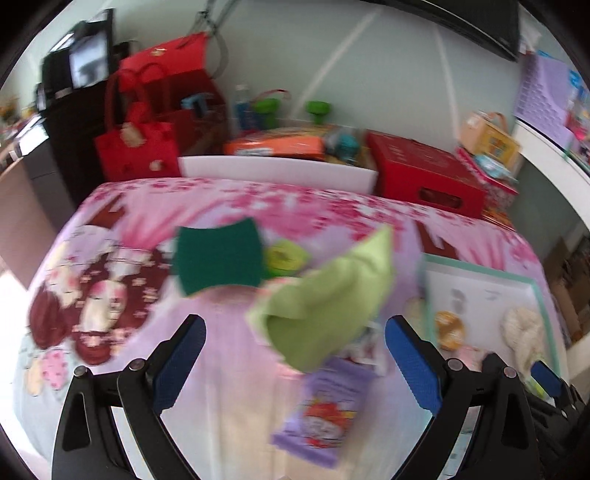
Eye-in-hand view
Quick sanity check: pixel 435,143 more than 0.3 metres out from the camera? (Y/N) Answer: Y
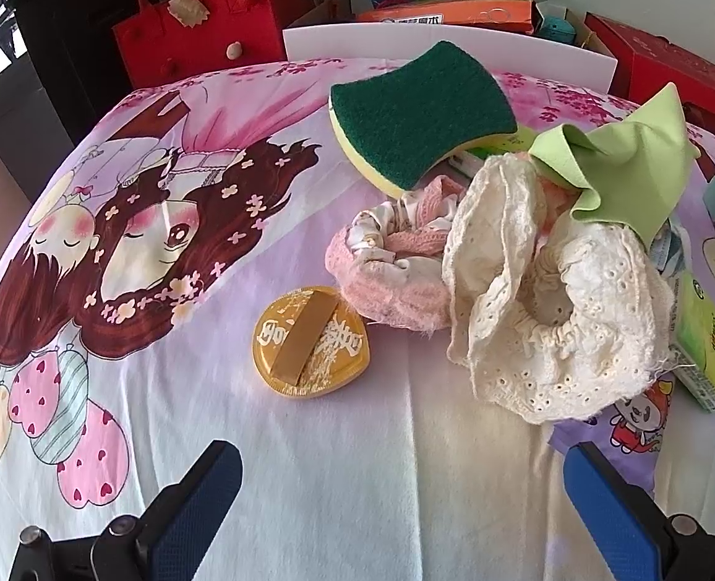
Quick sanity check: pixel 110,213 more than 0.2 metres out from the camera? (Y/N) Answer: Y
